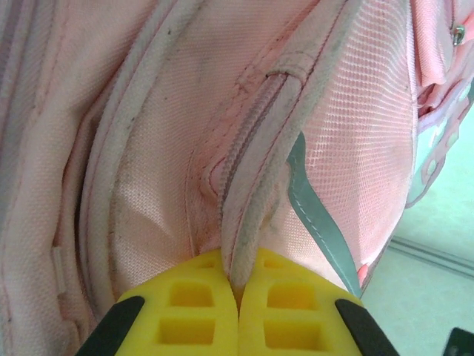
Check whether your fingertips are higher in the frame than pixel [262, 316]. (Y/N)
Y
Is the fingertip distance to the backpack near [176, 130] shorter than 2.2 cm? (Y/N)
N
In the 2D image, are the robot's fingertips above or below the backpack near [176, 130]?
below
